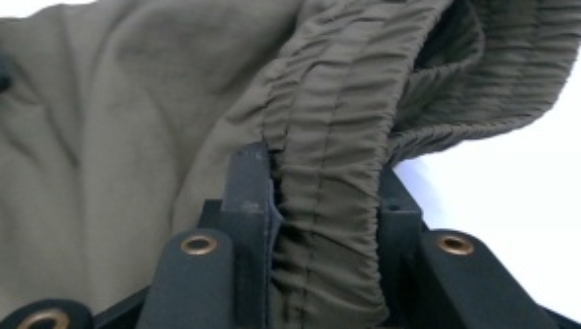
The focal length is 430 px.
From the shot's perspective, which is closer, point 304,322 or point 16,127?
point 304,322

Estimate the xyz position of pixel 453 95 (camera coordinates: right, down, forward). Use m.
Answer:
(0.050, -0.021, 0.133)

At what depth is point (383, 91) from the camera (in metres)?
0.080

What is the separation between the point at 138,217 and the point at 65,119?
6.8cm

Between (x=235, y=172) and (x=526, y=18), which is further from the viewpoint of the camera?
(x=526, y=18)

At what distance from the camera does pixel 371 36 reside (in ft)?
0.282

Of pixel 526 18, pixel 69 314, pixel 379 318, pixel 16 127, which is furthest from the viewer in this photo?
pixel 16 127

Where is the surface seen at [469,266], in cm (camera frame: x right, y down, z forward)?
(2.7, 1.5, 6.6)

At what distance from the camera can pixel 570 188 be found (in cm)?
25.3

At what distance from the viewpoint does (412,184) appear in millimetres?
237

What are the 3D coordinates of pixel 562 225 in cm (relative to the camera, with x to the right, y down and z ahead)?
(14.7, 3.3, 24.0)

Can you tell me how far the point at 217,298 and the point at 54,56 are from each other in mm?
189

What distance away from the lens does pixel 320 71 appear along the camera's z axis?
0.087m

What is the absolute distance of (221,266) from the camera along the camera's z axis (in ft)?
0.210

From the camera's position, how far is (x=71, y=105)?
0.625 feet

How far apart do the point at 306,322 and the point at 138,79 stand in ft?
0.462

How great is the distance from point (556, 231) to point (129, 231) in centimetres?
21.8

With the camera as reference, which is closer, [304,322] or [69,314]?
[69,314]

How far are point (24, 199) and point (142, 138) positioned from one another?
0.177 ft

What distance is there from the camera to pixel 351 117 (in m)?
0.081

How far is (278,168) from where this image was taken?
9.1 cm

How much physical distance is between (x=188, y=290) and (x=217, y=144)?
68mm

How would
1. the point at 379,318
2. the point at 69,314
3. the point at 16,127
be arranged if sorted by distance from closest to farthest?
the point at 69,314 → the point at 379,318 → the point at 16,127
